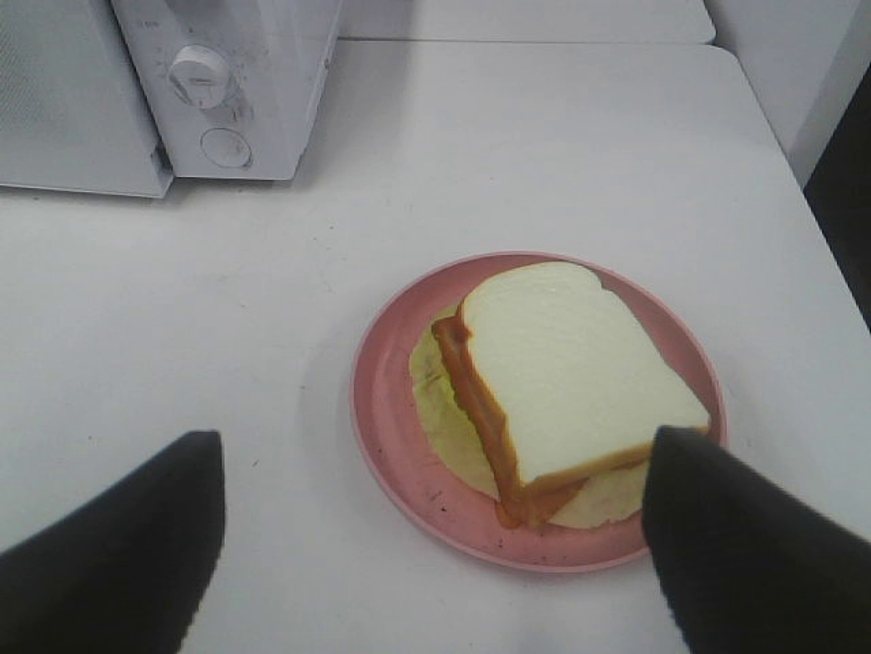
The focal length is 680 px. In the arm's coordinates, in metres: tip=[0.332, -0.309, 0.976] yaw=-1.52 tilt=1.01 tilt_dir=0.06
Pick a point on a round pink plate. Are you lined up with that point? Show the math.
Round pink plate: pixel (388, 424)
Where the gripper would land if lowered vertically: below the image
Error right in the image ≈ -0.023 m
Error up in the image ≈ 0.133 m
Image right, in the arm's axes = (cos(yaw), sin(yaw)) = (cos(-1.52), sin(-1.52)) = (0.051, -0.999)
Image up, in the arm's axes = (-sin(yaw), cos(yaw)) = (0.999, 0.051)
Move = error right × image right + error up × image up = -0.023 × (0.051, -0.999) + 0.133 × (0.999, 0.051) = (0.132, 0.030) m
New position = tip + move = (0.332, -0.309) + (0.132, 0.030) = (0.464, -0.279) m
Length of the move = √(0.132² + 0.030²) = 0.135 m
Lined up (within 0.02 m)? 0.135 ≥ 0.02, so no
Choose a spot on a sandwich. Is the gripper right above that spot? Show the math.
Sandwich: pixel (572, 375)
Where the gripper would land if lowered vertically: below the image
Error right in the image ≈ 0.077 m
Error up in the image ≈ 0.139 m
Image right, in the arm's axes = (cos(yaw), sin(yaw)) = (cos(-1.52), sin(-1.52)) = (0.051, -0.999)
Image up, in the arm's axes = (-sin(yaw), cos(yaw)) = (0.999, 0.051)
Move = error right × image right + error up × image up = 0.077 × (0.051, -0.999) + 0.139 × (0.999, 0.051) = (0.143, -0.070) m
New position = tip + move = (0.332, -0.309) + (0.143, -0.070) = (0.475, -0.379) m
Length of the move = √(0.143² + (-0.070)²) = 0.159 m
Lined up (within 0.02 m)? 0.159 ≥ 0.02, so no
